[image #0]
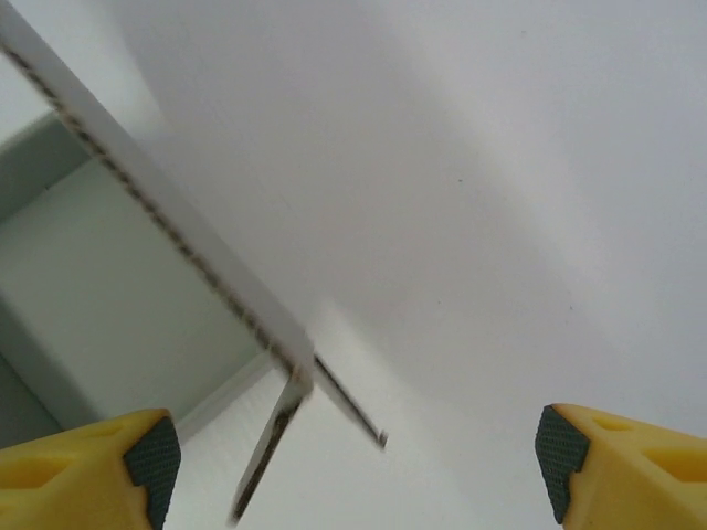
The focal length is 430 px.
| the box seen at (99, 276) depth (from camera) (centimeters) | 22 |
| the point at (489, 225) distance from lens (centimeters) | 25 |
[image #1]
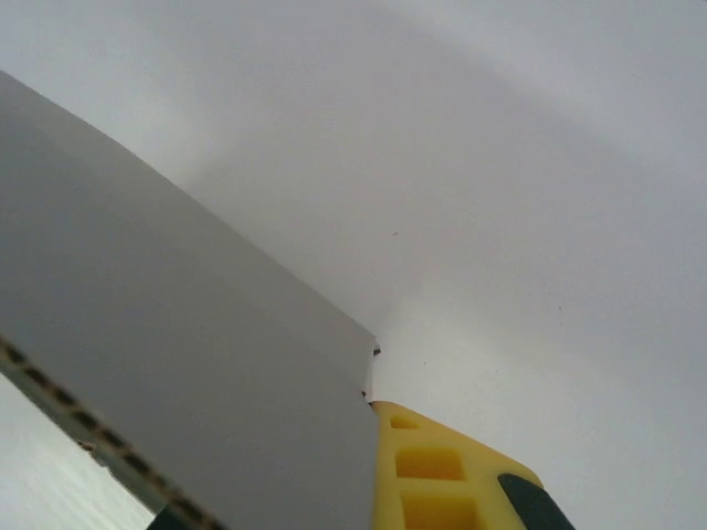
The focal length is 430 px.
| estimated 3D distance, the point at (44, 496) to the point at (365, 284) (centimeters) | 19 |
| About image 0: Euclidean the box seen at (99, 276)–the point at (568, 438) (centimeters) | 22 |
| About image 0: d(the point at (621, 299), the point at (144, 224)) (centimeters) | 27 |
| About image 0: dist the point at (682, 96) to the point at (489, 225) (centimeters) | 16 |
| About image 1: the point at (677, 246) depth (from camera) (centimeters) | 24 |
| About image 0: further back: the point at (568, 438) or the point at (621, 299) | point at (621, 299) |
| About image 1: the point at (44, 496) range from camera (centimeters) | 22 |
